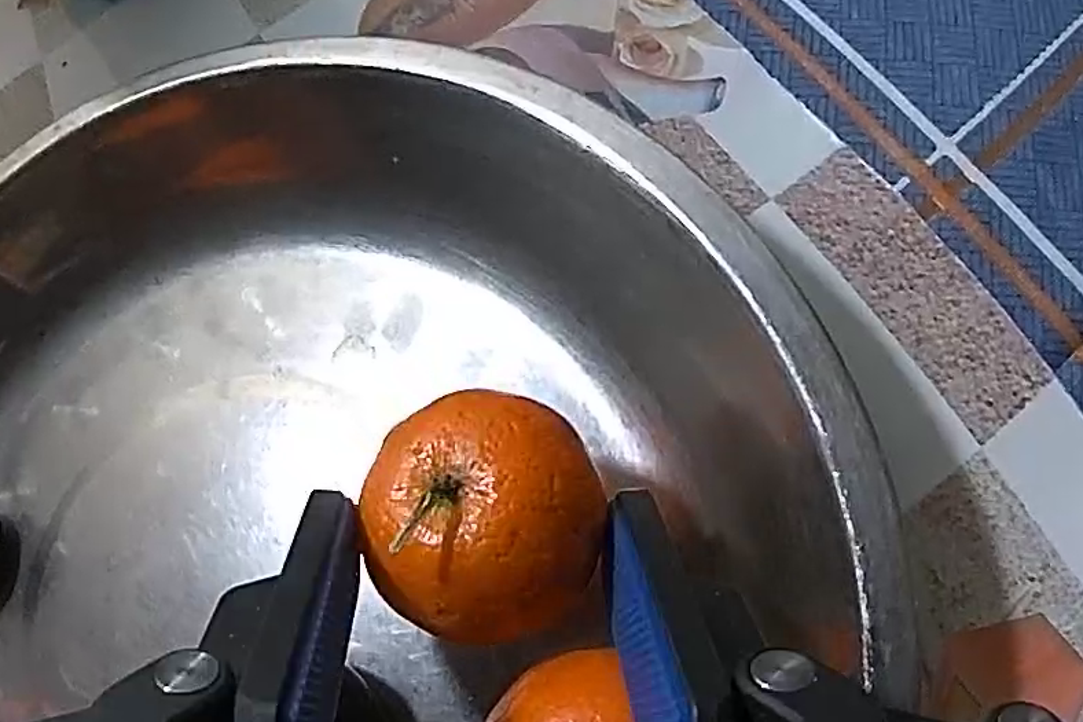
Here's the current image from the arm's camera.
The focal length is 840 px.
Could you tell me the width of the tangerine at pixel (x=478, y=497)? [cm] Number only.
3.3
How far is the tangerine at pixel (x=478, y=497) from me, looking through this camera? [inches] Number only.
4.2
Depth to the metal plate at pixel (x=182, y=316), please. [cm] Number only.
18.0
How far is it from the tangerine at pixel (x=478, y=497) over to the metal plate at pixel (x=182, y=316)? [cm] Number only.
10.0
